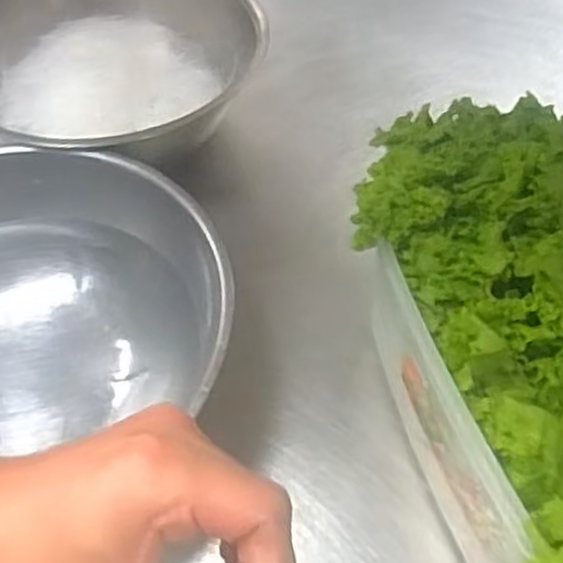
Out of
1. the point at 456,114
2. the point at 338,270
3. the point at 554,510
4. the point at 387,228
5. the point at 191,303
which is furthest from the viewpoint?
the point at 338,270

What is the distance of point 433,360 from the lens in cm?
47.3

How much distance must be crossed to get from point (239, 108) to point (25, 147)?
0.869ft

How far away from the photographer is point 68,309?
0.622 metres

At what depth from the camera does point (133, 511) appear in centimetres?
24.9

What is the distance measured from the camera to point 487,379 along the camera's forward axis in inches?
18.78

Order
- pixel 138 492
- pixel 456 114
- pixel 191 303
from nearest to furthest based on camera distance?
pixel 138 492 → pixel 456 114 → pixel 191 303

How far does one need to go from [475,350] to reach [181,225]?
257mm

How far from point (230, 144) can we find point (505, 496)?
1.521 feet

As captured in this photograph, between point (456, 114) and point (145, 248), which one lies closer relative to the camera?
point (456, 114)

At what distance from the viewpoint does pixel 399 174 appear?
503mm

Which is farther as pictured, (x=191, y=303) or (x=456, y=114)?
(x=191, y=303)

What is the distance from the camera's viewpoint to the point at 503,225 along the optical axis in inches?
19.17

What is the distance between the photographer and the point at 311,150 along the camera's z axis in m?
0.777

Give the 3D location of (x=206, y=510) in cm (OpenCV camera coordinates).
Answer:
(-2.3, 6.9, 24.8)

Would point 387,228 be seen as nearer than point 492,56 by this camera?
Yes

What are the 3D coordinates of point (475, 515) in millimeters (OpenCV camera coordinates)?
(112, 134, 479)

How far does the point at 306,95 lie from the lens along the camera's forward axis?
82.6 centimetres

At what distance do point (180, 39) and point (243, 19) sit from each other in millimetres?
81

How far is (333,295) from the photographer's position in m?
0.660

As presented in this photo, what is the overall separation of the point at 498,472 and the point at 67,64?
1.796 feet

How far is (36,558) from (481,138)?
0.380 meters

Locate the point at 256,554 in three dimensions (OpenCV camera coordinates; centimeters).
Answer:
(-0.8, 8.3, 25.4)
